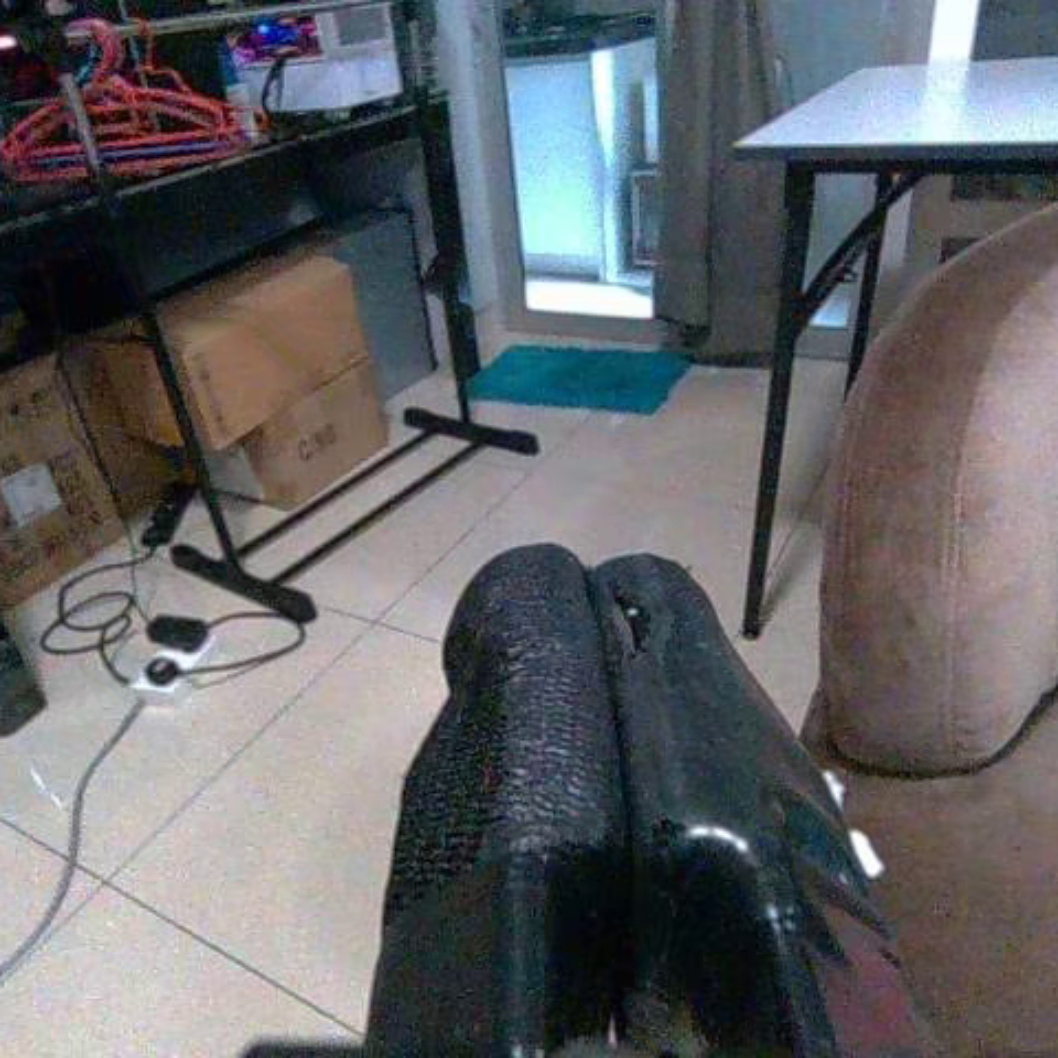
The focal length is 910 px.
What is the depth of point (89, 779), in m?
1.235
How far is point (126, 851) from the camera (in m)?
1.129
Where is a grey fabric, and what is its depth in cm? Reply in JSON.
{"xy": [1021, 545], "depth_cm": 60.3}
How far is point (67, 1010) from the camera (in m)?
0.966
